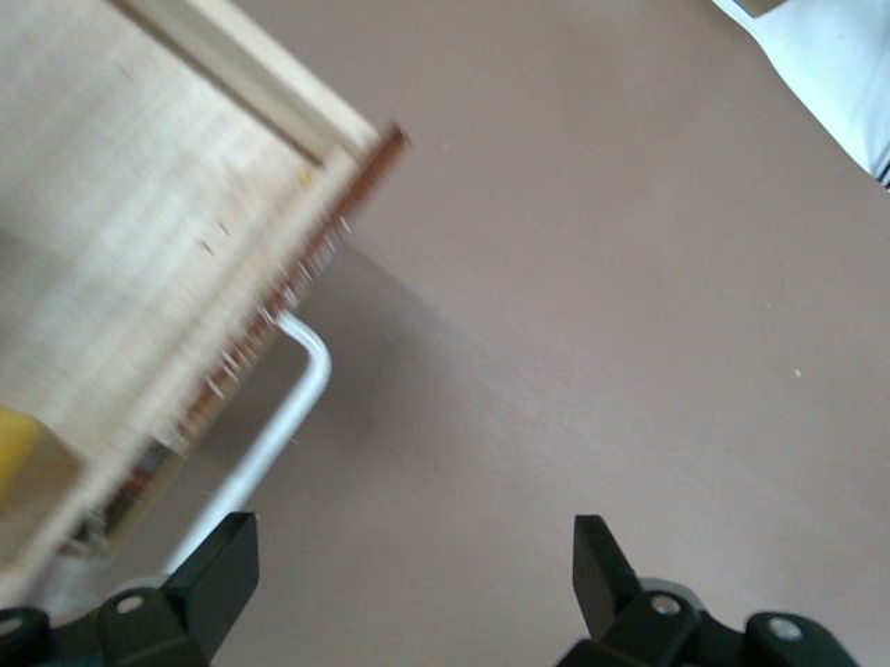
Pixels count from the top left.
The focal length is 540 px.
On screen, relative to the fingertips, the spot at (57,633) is lower.
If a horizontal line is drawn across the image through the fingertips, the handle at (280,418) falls above it.
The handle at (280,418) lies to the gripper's left.
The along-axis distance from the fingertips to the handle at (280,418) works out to 0.200 metres.
